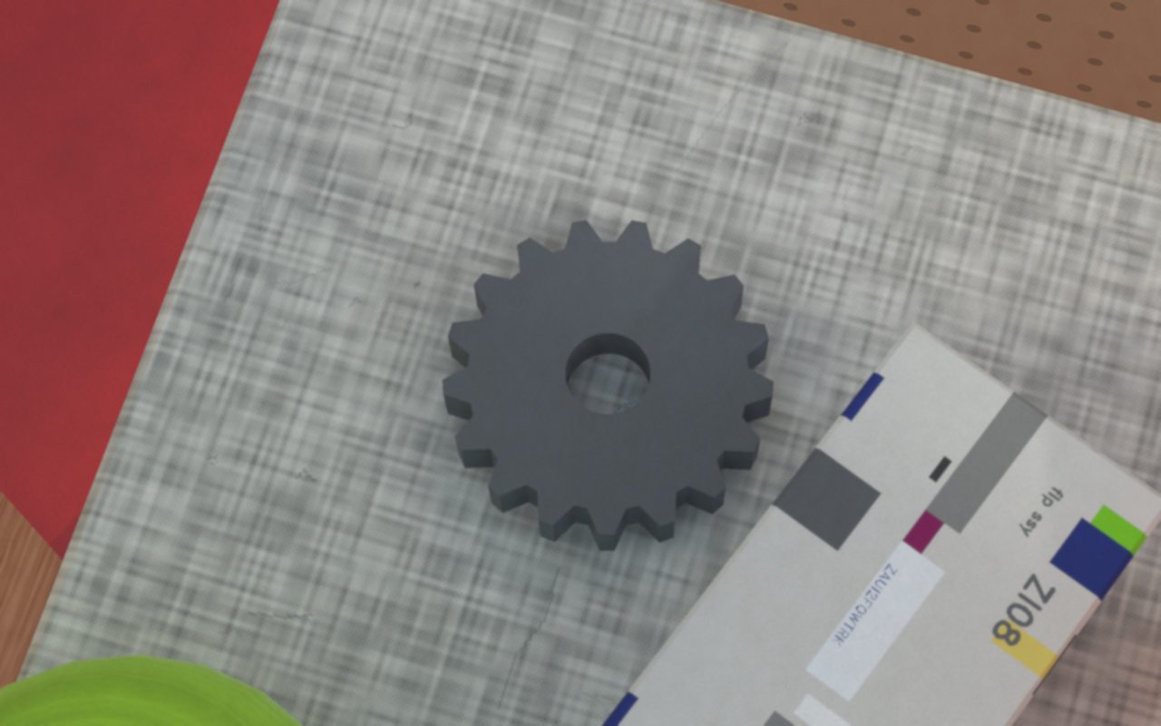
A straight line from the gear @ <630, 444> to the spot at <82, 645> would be 8.9 cm long.
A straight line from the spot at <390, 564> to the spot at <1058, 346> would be 11.0 cm long.
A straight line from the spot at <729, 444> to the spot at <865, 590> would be 4.4 cm long.
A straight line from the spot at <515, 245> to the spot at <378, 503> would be 4.7 cm long.
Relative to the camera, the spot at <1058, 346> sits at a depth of 39.9 cm.
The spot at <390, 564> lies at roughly 39.0 cm from the camera.
